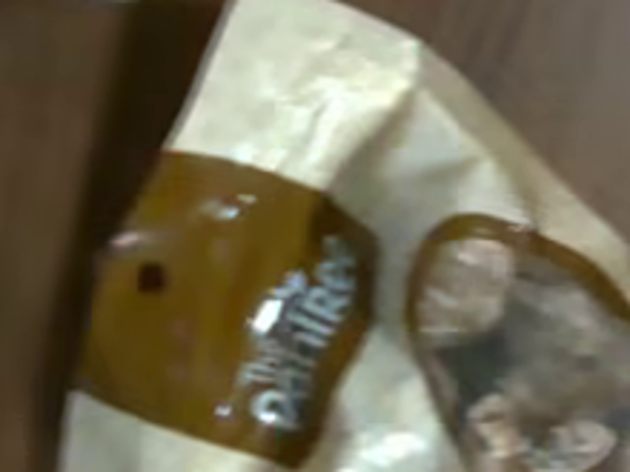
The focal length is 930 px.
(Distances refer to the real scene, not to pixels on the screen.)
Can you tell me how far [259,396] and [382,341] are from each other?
0.033 metres

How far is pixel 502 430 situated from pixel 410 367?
0.088 ft

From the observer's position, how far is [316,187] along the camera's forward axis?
22.9cm

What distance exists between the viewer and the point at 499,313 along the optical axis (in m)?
0.216

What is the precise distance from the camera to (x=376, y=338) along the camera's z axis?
0.745 ft

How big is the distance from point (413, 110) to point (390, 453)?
0.081 meters

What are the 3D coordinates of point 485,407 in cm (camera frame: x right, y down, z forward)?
(4.1, 4.1, 21.8)

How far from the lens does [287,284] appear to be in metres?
0.232

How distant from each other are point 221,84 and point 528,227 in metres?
0.076

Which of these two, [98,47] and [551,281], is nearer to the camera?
[551,281]

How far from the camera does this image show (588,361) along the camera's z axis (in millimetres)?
209

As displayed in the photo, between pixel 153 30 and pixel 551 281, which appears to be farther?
pixel 153 30

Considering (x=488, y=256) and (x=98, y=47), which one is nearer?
(x=488, y=256)

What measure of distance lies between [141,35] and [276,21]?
0.145 ft

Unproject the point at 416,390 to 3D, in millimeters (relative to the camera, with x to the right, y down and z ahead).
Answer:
(25, 38, 224)

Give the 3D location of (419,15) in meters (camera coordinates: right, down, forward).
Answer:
(0.026, -0.054, 0.230)

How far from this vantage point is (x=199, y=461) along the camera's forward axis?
230 mm

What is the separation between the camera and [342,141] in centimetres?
22.3

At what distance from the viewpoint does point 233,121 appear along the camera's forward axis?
0.216 metres

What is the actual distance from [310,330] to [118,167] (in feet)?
0.208

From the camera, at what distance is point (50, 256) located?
0.820 feet
